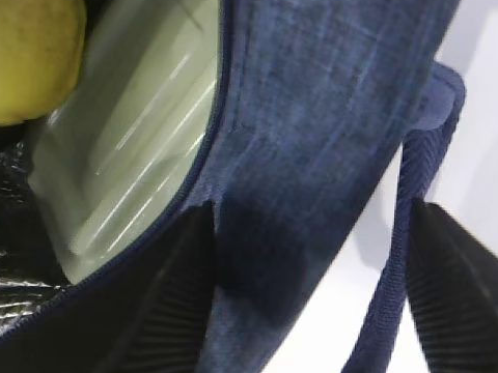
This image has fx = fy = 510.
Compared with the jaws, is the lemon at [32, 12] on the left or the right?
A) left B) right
A) left
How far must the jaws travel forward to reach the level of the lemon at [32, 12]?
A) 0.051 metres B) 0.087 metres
B) 0.087 metres
